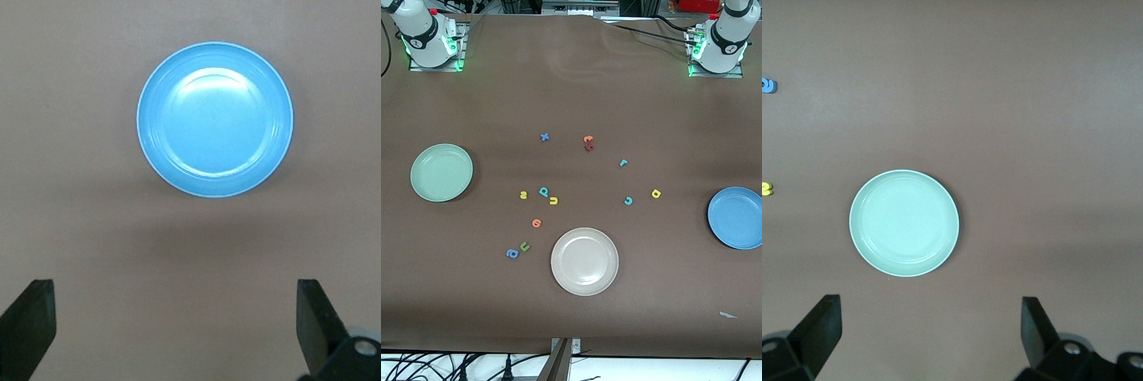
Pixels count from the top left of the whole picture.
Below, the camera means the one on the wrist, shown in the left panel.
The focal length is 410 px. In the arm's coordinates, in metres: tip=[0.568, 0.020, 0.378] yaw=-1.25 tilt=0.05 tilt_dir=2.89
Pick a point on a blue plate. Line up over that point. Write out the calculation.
Blue plate: pixel (215, 135)
Where the gripper would land: (202, 143)
Gap right in the image ~ 0.018 m
Gap up in the image ~ 0.010 m
Image right, in the arm's axes = (cos(yaw), sin(yaw)) = (cos(-1.25), sin(-1.25)) = (0.315, -0.949)
Image up, in the arm's axes = (-sin(yaw), cos(yaw)) = (0.949, 0.315)
Move = gap right * image right + gap up * image up = 0.018 * (0.315, -0.949) + 0.010 * (0.949, 0.315) = (0.015, -0.014) m
New position = tip + move = (0.568, 0.020) + (0.015, -0.014) = (0.583, 0.006) m
Length of the move = sqrt(0.015**2 + (-0.014)**2) = 0.021 m
Lined up before the move (within 0.02 m)? 0.021 >= 0.02, so no
